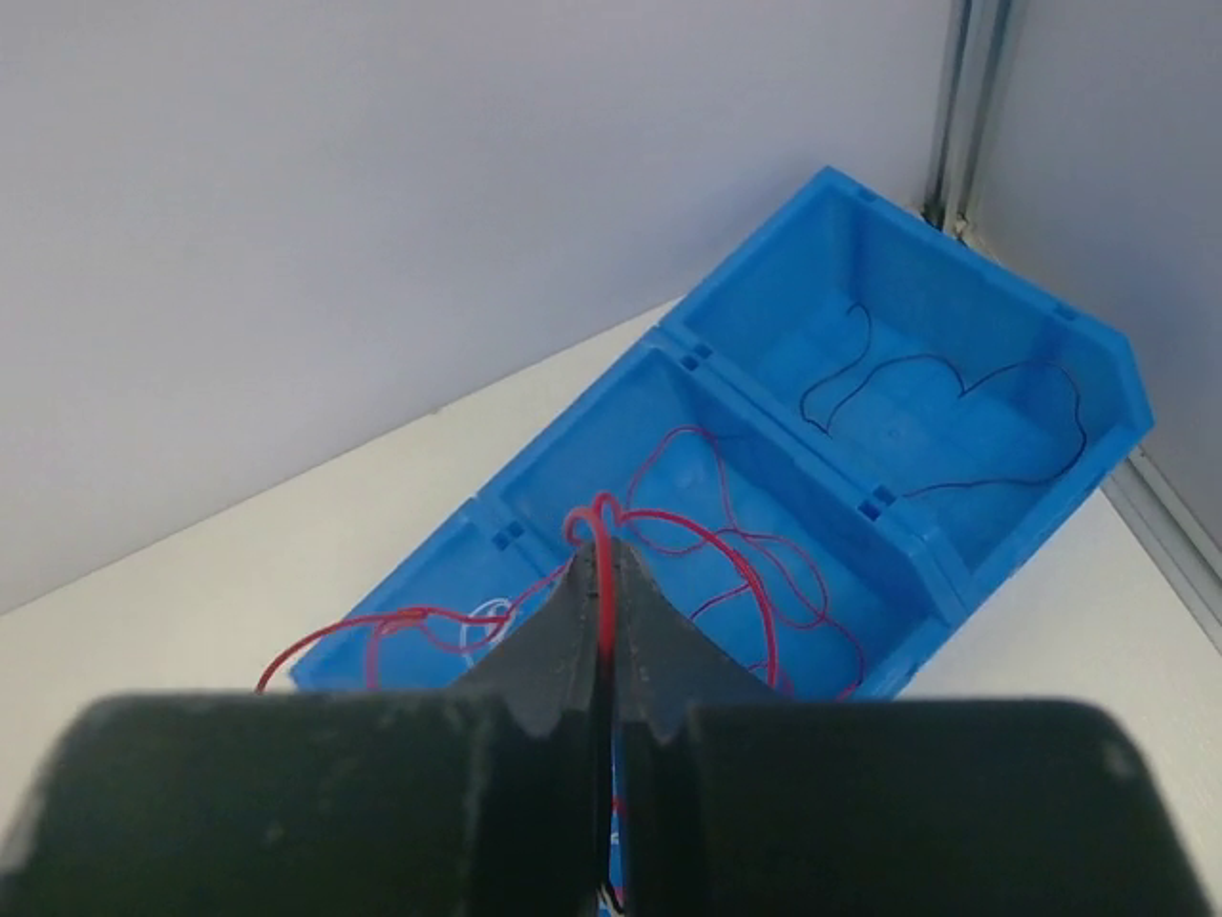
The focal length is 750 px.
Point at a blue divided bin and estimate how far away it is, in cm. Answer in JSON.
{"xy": [951, 373], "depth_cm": 50.7}
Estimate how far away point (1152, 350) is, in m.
0.443
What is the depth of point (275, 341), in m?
0.497
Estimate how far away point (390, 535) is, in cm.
58.5
